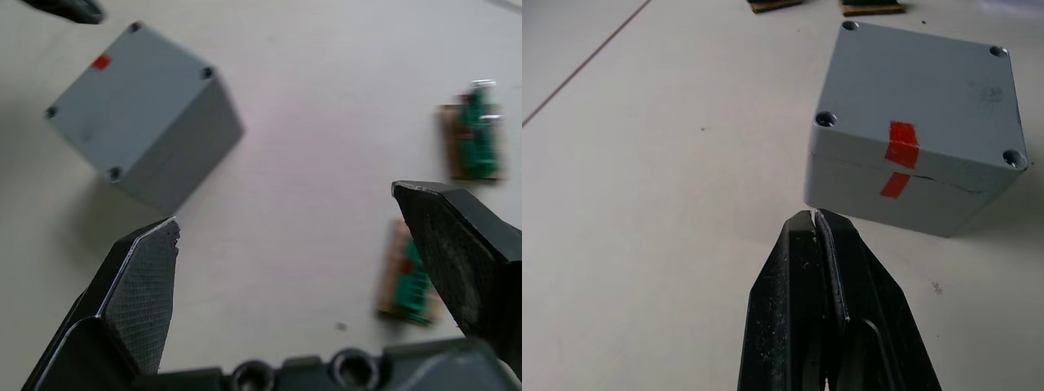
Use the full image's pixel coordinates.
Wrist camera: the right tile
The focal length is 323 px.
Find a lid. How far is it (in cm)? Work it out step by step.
Pixel: (922, 90)
Edges: (823, 85), (1020, 125)
Apparent size = sqrt((1020 - 823)^2 + (125 - 85)^2) = 201 px
Actual size: about 7.7 cm
Distance from the camera = focal length * actual size / apparent size = 323 * 7.7 / 201 = 12.4 cm
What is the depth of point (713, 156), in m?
0.18
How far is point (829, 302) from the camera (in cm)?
6.4
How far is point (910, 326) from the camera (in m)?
0.06
